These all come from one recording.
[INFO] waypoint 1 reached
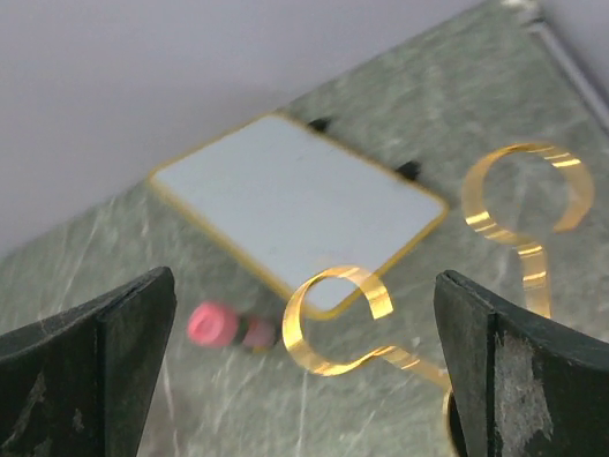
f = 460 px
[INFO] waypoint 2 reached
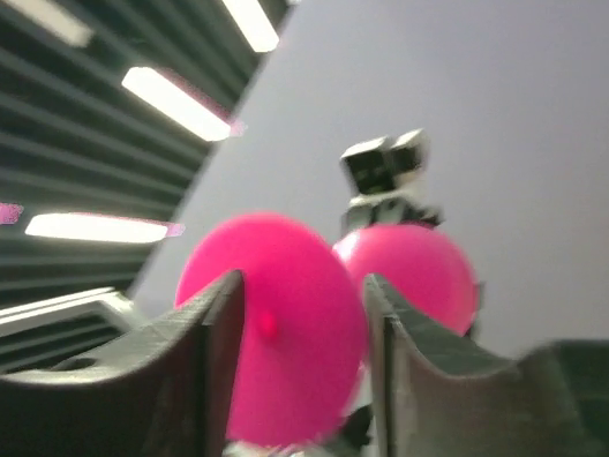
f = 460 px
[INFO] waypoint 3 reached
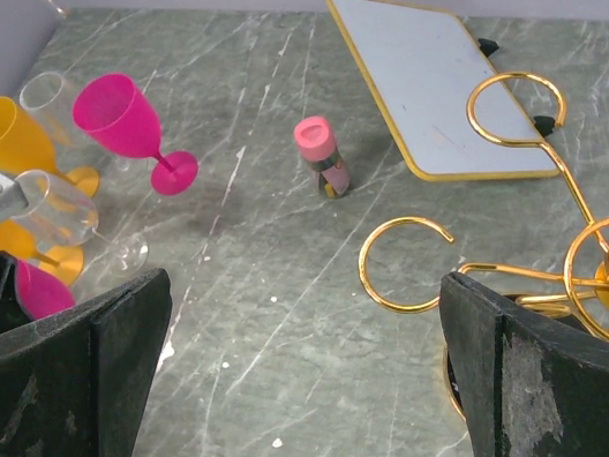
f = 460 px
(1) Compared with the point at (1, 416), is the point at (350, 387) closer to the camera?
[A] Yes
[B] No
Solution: [B] No
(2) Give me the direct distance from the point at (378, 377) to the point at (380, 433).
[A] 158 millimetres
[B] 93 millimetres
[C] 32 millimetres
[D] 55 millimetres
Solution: [D] 55 millimetres
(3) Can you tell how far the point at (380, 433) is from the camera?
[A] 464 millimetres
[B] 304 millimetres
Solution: [A] 464 millimetres
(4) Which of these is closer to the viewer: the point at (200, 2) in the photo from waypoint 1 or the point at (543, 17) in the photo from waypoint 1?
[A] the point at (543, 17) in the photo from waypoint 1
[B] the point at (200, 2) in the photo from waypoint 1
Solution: [B] the point at (200, 2) in the photo from waypoint 1
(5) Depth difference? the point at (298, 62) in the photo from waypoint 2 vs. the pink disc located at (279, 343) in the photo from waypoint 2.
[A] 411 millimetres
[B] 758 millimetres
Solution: [B] 758 millimetres
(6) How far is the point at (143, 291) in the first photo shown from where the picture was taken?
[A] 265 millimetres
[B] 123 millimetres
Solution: [B] 123 millimetres
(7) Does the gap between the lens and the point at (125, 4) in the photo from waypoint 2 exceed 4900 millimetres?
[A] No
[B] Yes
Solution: [A] No
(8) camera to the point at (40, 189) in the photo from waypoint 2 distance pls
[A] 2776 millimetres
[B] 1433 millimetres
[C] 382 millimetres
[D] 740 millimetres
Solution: [A] 2776 millimetres
